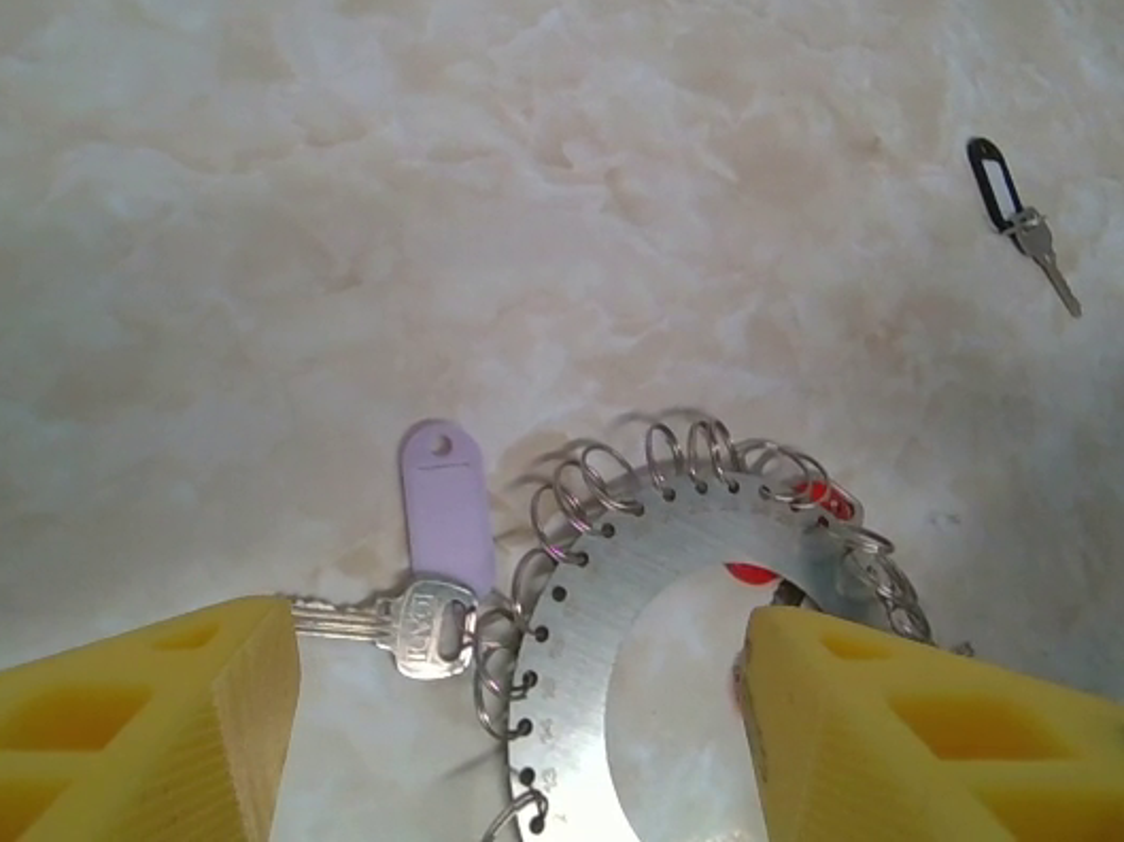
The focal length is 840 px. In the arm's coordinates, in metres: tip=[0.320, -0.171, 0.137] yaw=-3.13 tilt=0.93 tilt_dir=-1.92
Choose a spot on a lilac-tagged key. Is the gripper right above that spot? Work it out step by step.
Lilac-tagged key: pixel (440, 458)
Spot straight below the gripper: (298, 663)
Gap right in the image: about 0.033 m
Gap up in the image: about 0.054 m
Image right, in the arm's axes = (cos(yaw), sin(yaw)) = (cos(-3.13), sin(-3.13)) = (-1.000, -0.012)
Image up, in the arm's axes = (-sin(yaw), cos(yaw)) = (0.012, -1.000)
Move = gap right * image right + gap up * image up = 0.033 * (-1.000, -0.012) + 0.054 * (0.012, -1.000) = (-0.032, -0.054) m
Target = tip + move = (0.320, -0.171) + (-0.032, -0.054) = (0.288, -0.225) m
Distance to move = sqrt((-0.032)^2 + (-0.054)^2) = 0.063 m
Lined up (within 0.02 m)? 0.063 >= 0.02, so no
